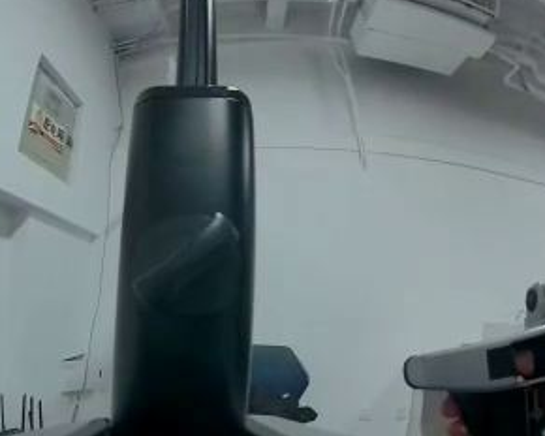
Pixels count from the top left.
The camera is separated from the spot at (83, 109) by 152.0 centimeters.
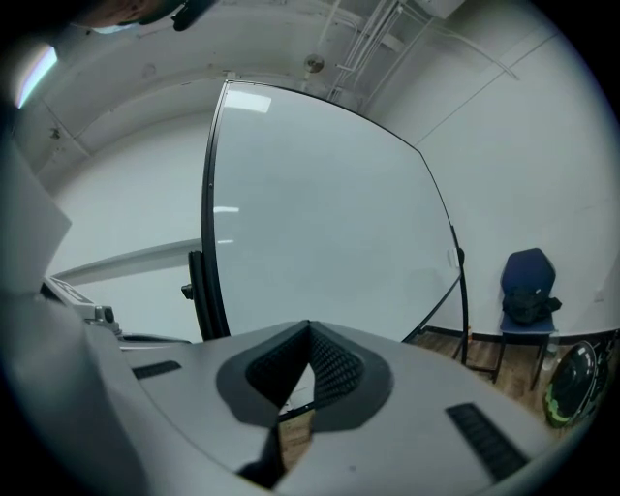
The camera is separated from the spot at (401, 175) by 53.1 centimeters.
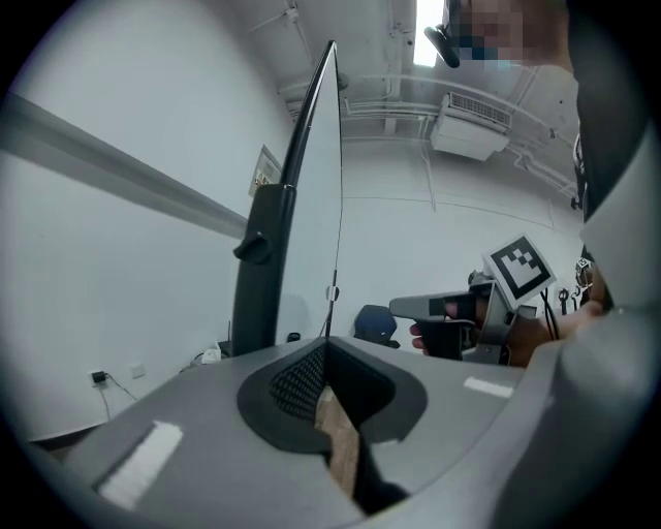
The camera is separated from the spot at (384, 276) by 185.3 centimeters.
